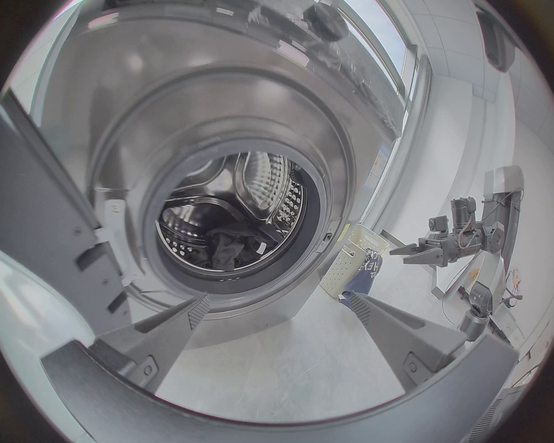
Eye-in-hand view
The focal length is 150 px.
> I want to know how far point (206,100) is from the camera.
11.0 cm
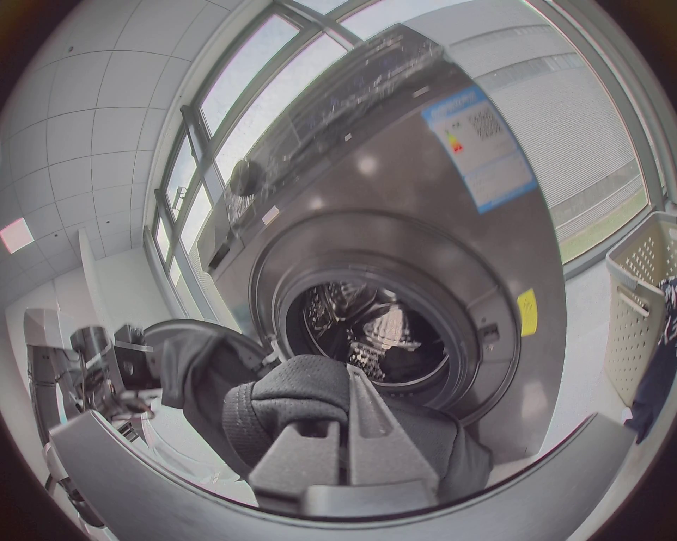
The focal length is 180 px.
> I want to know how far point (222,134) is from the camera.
115.1 cm
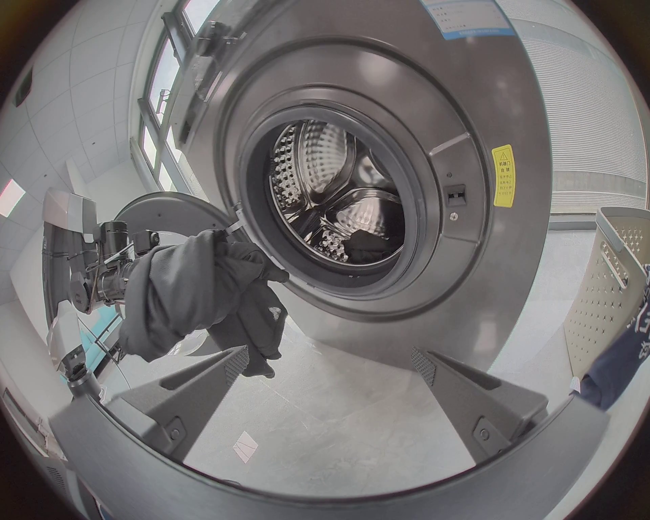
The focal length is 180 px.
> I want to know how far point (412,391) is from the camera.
36.8 cm
